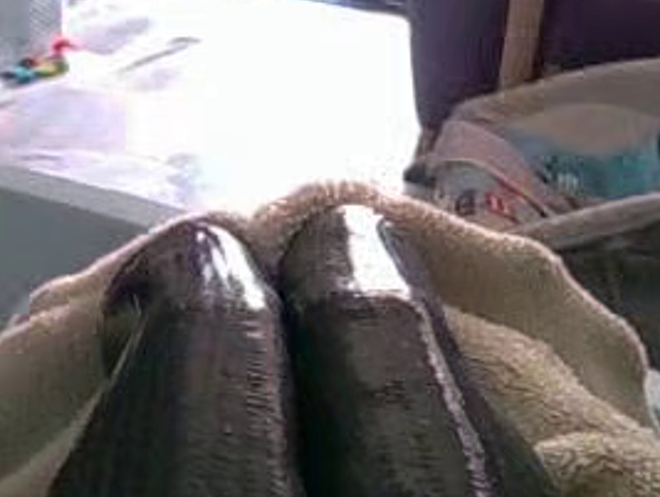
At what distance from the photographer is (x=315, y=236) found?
0.315 ft

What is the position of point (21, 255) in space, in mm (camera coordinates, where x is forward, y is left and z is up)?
(441, 139, -4)

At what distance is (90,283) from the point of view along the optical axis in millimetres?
111

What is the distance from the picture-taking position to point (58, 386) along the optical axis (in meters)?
0.103

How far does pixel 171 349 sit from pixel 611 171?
4.419ft

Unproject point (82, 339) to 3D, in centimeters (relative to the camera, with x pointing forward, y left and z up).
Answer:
(10.5, 2.6, -1.0)

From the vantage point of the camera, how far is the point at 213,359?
0.069m

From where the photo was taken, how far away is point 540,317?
123mm

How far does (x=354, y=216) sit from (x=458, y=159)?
1231 mm

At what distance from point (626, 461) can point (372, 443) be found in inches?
1.24

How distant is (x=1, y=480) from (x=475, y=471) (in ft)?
0.189

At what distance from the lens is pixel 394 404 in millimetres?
67

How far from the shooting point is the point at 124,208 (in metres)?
0.424

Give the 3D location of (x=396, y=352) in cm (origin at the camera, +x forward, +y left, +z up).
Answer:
(7.2, -0.5, -0.7)

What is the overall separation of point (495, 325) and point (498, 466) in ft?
0.178

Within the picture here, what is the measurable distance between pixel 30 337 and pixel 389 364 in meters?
0.051

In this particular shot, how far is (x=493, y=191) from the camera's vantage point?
1.256 meters

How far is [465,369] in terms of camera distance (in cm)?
7.3
